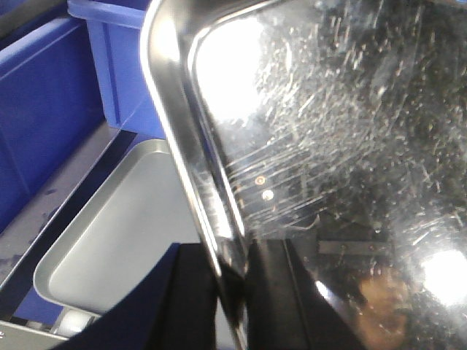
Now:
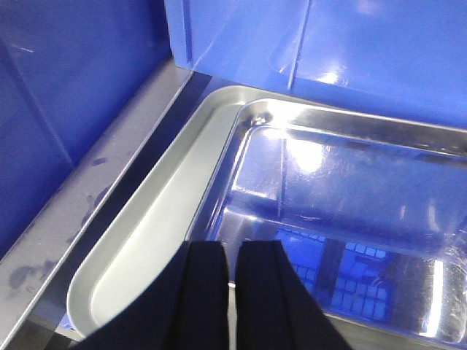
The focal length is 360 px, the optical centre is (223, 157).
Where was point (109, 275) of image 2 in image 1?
[63, 263]
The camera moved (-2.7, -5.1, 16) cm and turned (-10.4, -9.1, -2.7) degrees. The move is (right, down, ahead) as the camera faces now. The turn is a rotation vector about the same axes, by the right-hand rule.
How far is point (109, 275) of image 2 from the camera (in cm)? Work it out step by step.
In image 1: (63, 263)
Lens distortion: small
Corrected for the turn = (63, 263) rotated by (10.4, 9.1, 2.7) degrees = (129, 185)
Parallax in y = 185 - 275 = -90 px
Pixels from centre = 185 - 157 = 28 px
Depth = (focal length × move down - pixels from centre × move ahead) / parallax = (360 × (-5.1) - 28 × 16) / (-90) = (-1836 - 448) / (-90) = -2284 / (-90) = 25.4 cm
